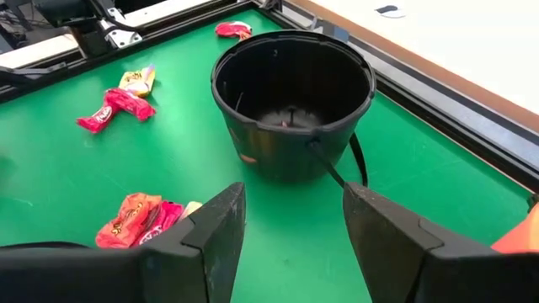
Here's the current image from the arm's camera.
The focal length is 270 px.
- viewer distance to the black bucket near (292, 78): 15 inches
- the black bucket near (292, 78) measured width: 6 inches
